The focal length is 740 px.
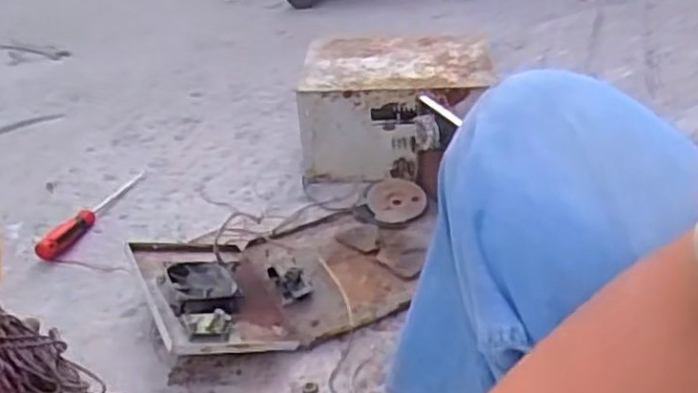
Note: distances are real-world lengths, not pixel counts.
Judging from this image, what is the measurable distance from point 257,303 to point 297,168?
360 millimetres

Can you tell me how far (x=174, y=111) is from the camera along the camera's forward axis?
1416mm

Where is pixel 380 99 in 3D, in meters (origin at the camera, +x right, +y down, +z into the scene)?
(0.047, -0.143, 1.086)

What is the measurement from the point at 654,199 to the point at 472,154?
0.106 meters

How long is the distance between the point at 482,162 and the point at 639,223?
0.092 metres

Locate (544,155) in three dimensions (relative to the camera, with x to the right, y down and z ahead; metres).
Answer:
(0.107, -0.022, 0.399)

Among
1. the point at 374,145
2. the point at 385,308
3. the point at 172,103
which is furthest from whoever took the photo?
the point at 172,103

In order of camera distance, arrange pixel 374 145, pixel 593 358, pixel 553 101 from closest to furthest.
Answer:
pixel 593 358 → pixel 553 101 → pixel 374 145

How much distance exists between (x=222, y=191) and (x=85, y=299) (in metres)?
0.282

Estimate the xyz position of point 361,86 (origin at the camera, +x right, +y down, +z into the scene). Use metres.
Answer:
(0.019, -0.164, 1.095)

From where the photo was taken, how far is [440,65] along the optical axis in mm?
1151

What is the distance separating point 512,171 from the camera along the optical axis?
15.92 inches

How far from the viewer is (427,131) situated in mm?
1015

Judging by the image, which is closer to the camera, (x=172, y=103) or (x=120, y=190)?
(x=120, y=190)

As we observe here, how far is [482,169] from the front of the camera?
41.8cm

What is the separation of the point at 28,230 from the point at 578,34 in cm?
108.2

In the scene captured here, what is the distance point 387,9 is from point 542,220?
158.3cm

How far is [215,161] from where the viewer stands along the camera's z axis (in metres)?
1.250

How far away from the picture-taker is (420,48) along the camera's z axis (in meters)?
1.211

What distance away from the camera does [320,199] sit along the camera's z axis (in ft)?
3.748

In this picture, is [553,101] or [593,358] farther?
[553,101]

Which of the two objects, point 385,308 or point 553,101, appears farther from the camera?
point 385,308

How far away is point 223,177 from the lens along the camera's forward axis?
1208mm
